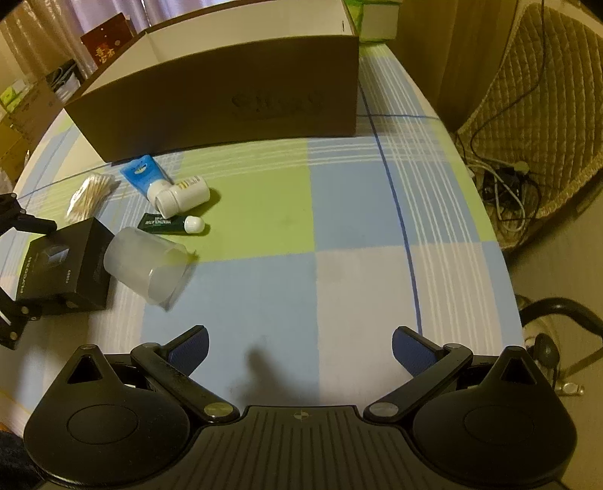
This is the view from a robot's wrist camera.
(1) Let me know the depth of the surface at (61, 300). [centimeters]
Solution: 20.0
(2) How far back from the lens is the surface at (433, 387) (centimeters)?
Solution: 6.4
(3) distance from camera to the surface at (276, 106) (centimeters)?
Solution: 25.0
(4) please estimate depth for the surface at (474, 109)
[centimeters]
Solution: 71.9
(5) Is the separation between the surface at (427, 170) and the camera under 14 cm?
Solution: No.
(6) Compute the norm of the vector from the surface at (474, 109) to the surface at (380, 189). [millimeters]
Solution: 828
